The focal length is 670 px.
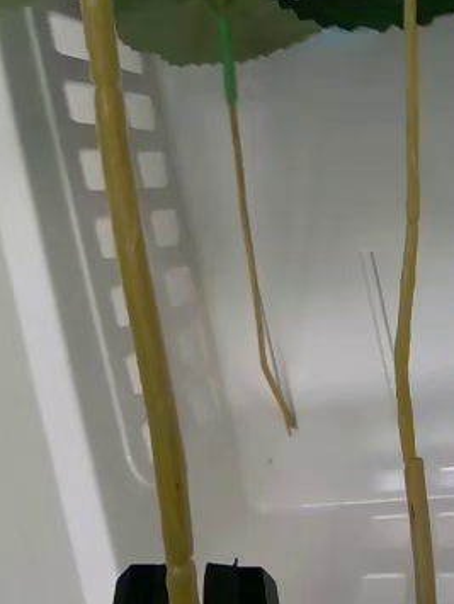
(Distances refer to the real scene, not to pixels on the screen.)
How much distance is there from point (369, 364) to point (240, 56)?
13.8 centimetres

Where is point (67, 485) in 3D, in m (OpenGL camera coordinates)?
(-0.053, -0.061, -0.224)

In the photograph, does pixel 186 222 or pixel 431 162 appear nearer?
pixel 431 162

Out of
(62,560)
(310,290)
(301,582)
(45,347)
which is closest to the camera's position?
(45,347)

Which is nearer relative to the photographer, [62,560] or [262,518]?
[262,518]

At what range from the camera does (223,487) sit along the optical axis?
30.0cm

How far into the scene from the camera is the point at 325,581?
0.826ft

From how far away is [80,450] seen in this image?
0.722 feet

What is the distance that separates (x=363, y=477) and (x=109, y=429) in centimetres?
12.2

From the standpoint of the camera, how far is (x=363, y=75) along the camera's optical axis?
0.269m

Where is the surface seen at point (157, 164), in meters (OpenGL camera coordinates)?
(-0.030, 0.060, -0.287)

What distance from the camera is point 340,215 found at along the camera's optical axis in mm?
281

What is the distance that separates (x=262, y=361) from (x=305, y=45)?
0.453 ft

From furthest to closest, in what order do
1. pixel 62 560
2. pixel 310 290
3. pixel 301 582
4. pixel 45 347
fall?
pixel 62 560 > pixel 310 290 > pixel 301 582 > pixel 45 347

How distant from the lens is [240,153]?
0.290m

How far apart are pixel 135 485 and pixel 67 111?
0.442 feet

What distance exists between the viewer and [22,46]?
0.217 m

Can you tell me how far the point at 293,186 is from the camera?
0.937 feet

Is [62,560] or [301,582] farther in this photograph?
[62,560]

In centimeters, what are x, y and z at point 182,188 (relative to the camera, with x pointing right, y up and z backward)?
(-2.0, 5.2, -30.0)

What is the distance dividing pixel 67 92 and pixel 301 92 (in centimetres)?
10.1

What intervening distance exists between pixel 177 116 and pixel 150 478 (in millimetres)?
157

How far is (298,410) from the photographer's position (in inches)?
11.85
